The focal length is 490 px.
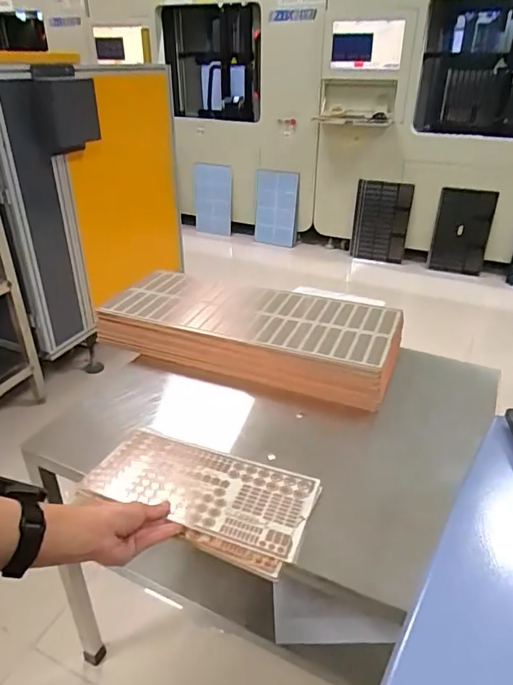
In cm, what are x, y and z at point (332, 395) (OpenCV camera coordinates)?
(14.0, 9.8, 90.5)

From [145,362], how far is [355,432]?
18.53 inches

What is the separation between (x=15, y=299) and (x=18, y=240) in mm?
208

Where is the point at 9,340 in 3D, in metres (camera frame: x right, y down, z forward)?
(-0.982, -0.006, 1.947)

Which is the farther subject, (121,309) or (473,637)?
(121,309)

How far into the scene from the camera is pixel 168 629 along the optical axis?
116.2cm

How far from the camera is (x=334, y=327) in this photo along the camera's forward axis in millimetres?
1006

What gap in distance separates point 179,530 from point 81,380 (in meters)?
1.631

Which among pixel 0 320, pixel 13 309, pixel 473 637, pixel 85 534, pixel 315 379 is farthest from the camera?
pixel 0 320

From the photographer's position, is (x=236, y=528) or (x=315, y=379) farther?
(x=315, y=379)

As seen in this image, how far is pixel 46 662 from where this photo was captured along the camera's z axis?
1104 mm

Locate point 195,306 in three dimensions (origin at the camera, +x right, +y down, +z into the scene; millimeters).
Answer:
(-133, -78, 1056)

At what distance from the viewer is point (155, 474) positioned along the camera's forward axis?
2.355 feet

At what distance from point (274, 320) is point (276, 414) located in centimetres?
23.0

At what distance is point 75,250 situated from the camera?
5.904 feet

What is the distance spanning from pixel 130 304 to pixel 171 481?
52.7 cm

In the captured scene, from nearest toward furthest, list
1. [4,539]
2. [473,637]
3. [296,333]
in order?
1. [473,637]
2. [4,539]
3. [296,333]

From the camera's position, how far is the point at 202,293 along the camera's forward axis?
108.3cm

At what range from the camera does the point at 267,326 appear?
3.323 ft

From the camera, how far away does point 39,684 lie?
1.082 metres

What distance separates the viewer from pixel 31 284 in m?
1.731

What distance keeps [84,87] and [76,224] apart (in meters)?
0.477

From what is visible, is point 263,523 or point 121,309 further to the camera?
point 121,309
